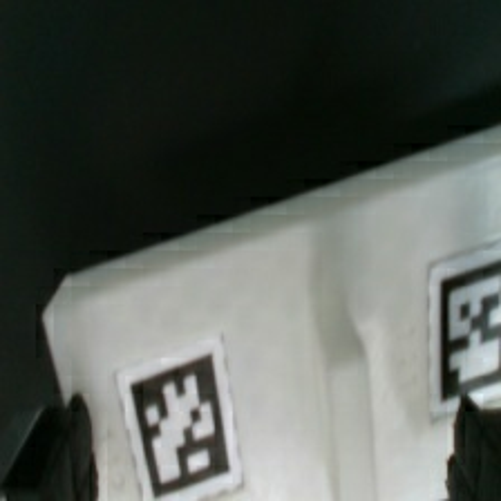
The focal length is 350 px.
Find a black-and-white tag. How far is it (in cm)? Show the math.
Position in the image: (180, 419)
Endpoints: (130, 434), (231, 414)
Span in the image = √((231 − 130)² + (434 − 414)²) = 103 px
Physical span ≈ 2.5 cm
Distance = focal length × physical span ÷ span in the image = 350 × 2.5 ÷ 103 = 8.5 cm
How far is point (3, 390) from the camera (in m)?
0.095
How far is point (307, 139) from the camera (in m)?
0.090
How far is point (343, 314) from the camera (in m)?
0.074
